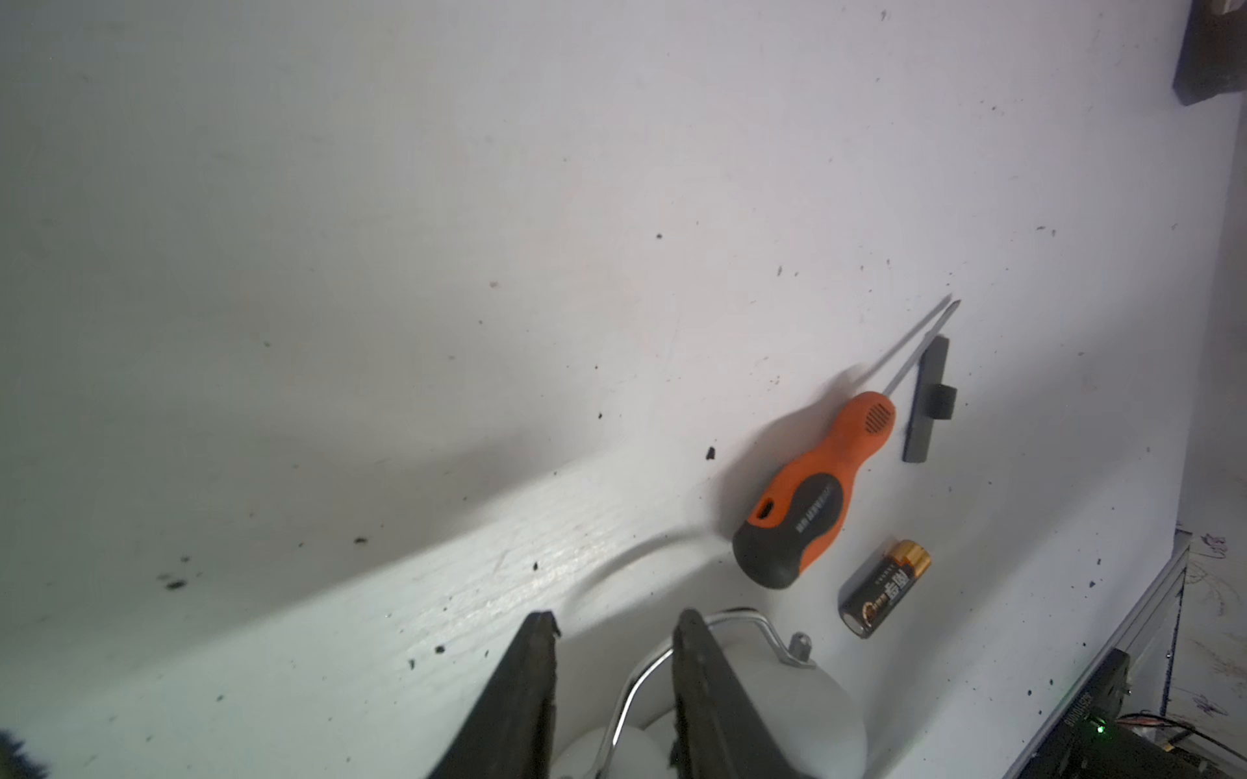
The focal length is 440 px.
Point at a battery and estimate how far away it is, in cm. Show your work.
Pixel: (883, 589)
Edge pixels: (849, 627), (921, 547)
Size in the image = sqrt((921 - 849)^2 + (627 - 547)^2) = 108 px
Actual size ≈ 5.0 cm
Depth = focal length * actual size / size in the image = 440 * 5.0 / 108 = 20.4 cm
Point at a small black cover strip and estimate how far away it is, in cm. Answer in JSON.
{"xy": [929, 400], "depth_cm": 20.3}
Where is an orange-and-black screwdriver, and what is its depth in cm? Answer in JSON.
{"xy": [810, 493], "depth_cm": 14.0}
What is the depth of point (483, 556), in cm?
11.7
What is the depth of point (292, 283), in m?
0.089
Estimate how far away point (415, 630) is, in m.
0.111
